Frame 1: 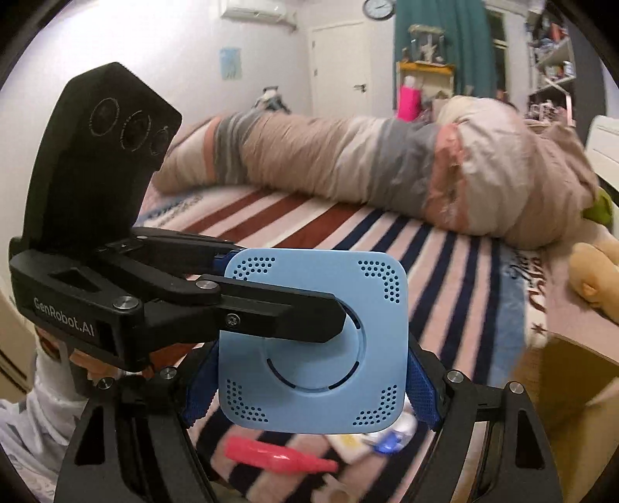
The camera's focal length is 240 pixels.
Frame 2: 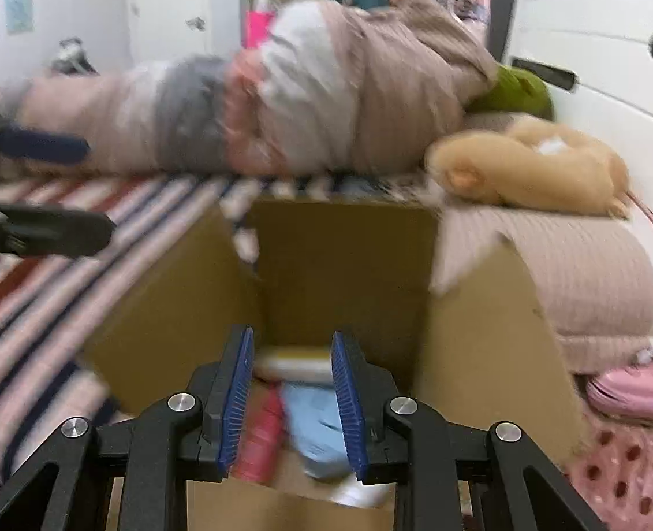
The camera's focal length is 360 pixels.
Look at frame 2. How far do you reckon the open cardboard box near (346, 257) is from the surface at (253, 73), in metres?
0.509 m
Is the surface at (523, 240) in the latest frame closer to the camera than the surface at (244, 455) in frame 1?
no
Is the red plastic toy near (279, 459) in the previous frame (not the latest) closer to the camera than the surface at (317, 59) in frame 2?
yes
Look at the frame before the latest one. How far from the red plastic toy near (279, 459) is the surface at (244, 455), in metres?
0.038 m
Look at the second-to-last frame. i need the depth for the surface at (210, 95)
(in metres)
1.806 m
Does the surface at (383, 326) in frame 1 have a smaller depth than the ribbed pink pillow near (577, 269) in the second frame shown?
yes
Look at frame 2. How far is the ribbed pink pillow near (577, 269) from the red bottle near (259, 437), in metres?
0.320 m
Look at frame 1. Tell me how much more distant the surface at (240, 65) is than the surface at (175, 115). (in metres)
1.755 m
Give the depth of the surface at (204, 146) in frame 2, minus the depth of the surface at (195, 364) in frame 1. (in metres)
0.557 m
